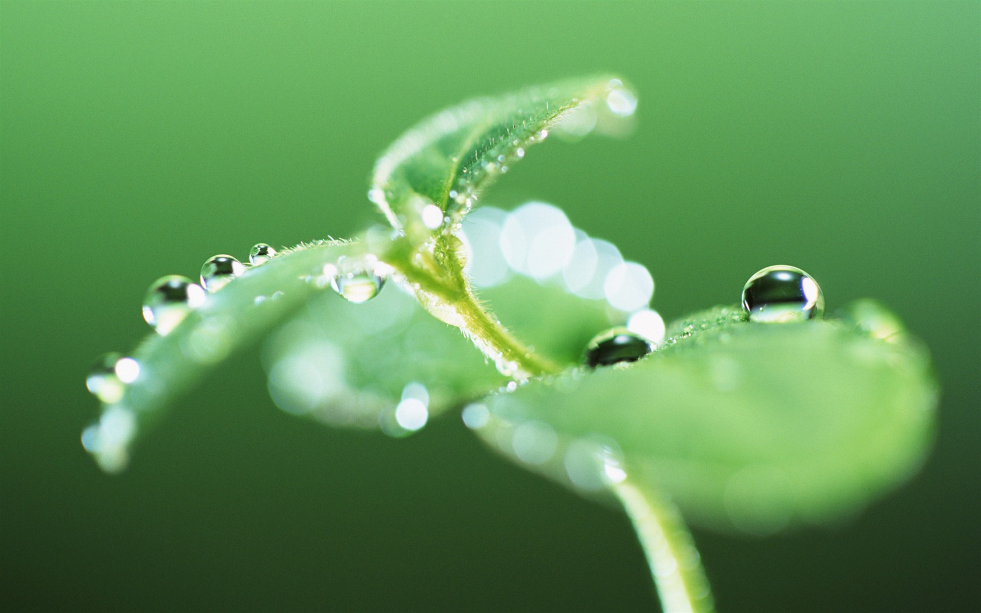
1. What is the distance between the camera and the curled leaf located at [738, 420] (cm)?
The curled leaf located at [738, 420] sits about 4.8 cm away.
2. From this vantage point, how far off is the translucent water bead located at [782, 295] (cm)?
About 3.3 cm.
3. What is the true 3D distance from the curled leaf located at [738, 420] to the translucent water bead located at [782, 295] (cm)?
1.7 cm
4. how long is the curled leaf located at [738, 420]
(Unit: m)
It's about 0.020 m long.
